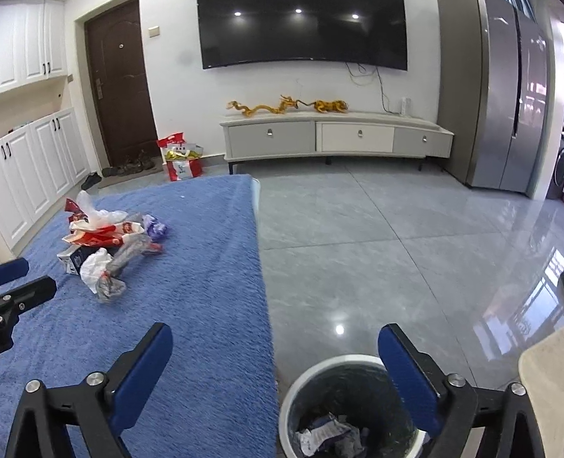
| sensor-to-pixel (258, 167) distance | 1.907 m. |
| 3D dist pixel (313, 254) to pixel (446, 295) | 0.572 m. |
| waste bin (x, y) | (299, 390) |
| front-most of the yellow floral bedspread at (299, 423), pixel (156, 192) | Not in view. |
